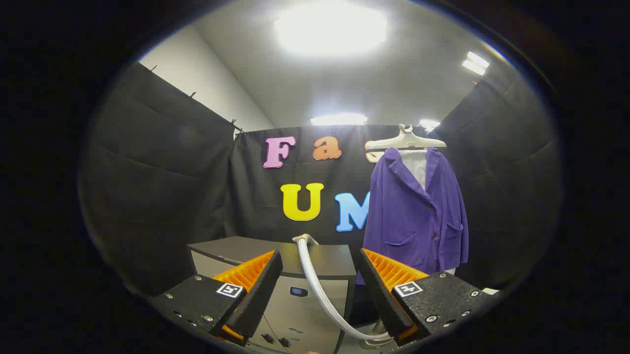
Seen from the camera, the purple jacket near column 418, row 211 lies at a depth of 18.6 inches.
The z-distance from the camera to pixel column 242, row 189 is 43.6 inches.
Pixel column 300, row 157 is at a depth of 48.2 inches.
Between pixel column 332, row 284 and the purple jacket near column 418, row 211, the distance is 15.4 inches.
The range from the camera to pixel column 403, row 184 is 20.2 inches.
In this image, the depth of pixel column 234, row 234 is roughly 39.6 inches.
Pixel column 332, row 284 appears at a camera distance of 11.6 inches.
